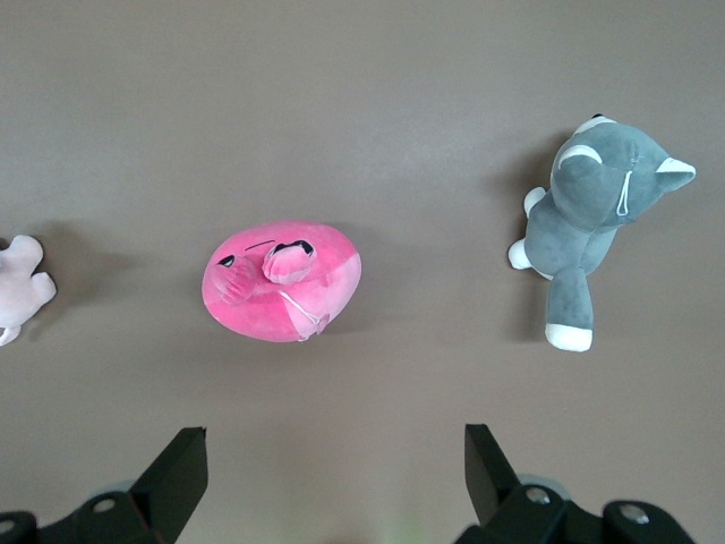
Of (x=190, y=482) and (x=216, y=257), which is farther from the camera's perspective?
(x=216, y=257)

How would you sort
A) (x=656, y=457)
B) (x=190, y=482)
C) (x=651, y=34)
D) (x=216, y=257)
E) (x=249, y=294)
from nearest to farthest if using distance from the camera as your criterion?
(x=190, y=482), (x=249, y=294), (x=216, y=257), (x=651, y=34), (x=656, y=457)

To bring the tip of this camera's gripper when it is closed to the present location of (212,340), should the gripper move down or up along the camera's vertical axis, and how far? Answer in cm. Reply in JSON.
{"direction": "down", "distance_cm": 3.6}

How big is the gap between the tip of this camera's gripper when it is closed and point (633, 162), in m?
0.431

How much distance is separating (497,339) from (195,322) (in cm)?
43.1

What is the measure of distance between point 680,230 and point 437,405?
1.374 feet

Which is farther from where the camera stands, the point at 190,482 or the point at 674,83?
the point at 674,83

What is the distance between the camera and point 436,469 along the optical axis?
2.162ft

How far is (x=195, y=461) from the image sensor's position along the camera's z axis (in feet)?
0.465

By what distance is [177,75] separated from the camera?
1.862 ft

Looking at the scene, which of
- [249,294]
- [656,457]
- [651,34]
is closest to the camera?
[249,294]

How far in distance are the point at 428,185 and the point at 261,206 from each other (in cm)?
22.9

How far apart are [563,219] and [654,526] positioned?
466mm

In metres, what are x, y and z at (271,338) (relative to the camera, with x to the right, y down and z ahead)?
(-0.112, 0.077, 0.522)

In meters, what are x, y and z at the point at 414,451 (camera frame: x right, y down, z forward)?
(0.073, 0.266, 0.654)

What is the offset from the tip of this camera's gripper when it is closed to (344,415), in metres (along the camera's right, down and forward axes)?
(-0.019, 0.148, 0.480)

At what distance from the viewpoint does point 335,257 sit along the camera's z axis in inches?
19.35

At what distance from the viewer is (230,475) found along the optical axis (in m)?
0.658

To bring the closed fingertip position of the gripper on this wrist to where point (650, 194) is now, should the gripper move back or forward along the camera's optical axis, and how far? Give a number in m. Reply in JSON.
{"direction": "forward", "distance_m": 0.291}

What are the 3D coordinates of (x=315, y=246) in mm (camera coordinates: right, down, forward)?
(-54, -29, 475)

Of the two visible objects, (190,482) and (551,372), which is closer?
(190,482)

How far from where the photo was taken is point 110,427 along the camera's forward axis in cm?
64.4

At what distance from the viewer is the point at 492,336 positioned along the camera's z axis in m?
0.626

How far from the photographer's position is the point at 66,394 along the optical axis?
63.6 cm

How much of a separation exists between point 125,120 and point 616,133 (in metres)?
0.595

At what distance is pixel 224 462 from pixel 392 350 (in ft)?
1.002

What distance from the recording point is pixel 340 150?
0.584 m
